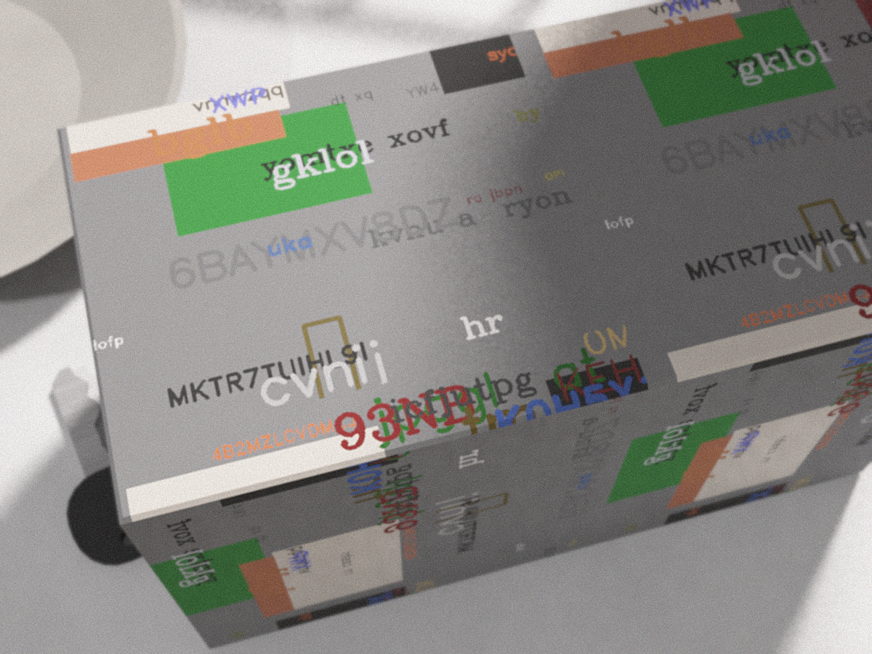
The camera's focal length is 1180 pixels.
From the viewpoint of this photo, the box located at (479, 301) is 0.21 m away.
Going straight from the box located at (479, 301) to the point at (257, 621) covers 0.10 m.
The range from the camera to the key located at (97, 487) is 0.28 m.
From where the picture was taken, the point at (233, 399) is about 0.20 m away.
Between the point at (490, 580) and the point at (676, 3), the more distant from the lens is the point at (490, 580).
